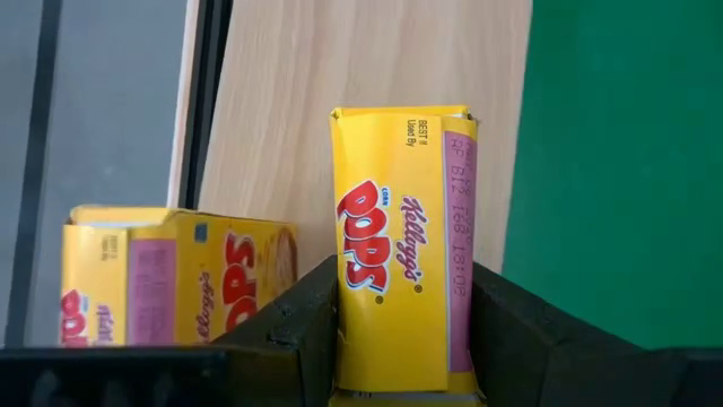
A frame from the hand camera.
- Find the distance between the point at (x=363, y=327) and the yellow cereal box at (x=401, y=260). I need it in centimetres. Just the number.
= 1.7
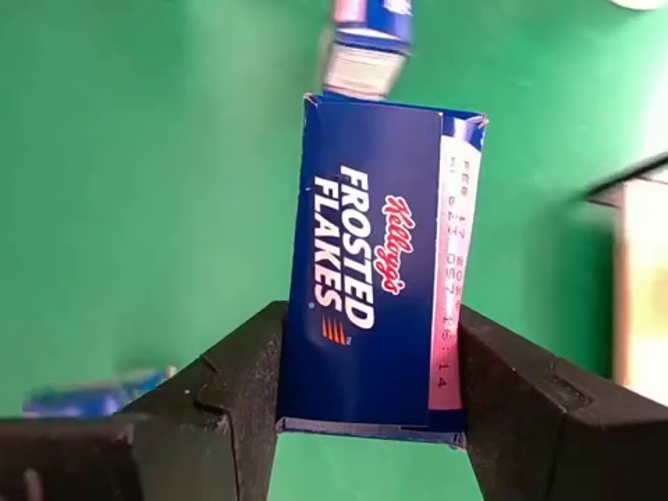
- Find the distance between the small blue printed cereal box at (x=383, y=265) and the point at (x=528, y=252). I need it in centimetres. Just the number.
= 30.8
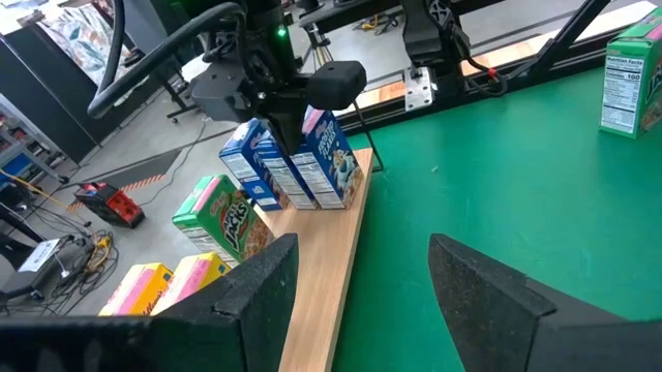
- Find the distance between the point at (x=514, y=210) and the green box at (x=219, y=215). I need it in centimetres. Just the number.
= 35.1
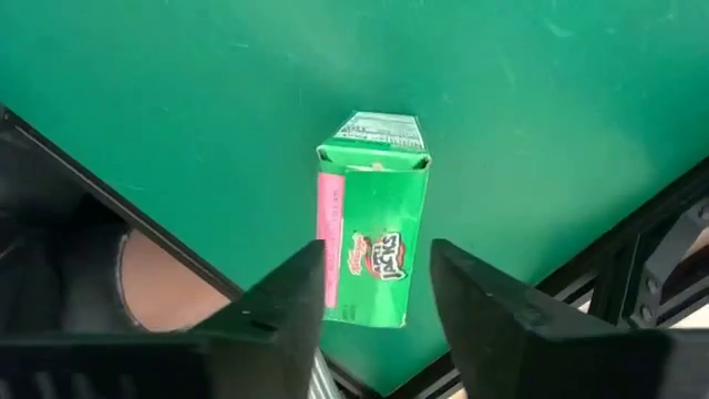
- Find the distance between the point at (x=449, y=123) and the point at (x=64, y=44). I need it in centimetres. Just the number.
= 28.8
